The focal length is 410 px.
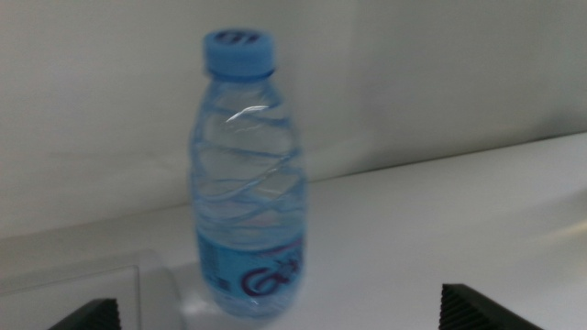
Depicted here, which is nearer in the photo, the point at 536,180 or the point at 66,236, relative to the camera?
the point at 66,236

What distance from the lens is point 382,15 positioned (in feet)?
0.969

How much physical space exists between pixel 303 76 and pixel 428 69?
0.365 ft

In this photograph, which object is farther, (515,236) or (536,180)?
(536,180)

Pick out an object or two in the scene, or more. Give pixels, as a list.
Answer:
- upright water bottle [248,174]

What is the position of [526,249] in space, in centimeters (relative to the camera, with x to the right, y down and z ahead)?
(16.2, 5.7, 29.6)

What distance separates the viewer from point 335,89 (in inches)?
12.61

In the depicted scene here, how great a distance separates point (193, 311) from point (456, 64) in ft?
0.915

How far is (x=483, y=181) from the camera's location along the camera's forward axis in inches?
14.07

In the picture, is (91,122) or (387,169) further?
(387,169)

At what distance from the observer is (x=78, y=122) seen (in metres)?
0.263

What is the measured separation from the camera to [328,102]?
32.6cm

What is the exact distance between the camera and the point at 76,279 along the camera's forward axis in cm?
26.7

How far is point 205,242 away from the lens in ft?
0.817

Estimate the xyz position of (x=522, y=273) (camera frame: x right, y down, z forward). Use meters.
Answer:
(0.150, 0.070, 0.279)

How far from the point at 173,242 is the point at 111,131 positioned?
8.6cm

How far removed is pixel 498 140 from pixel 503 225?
5.49 inches

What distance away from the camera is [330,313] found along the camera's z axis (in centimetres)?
25.3
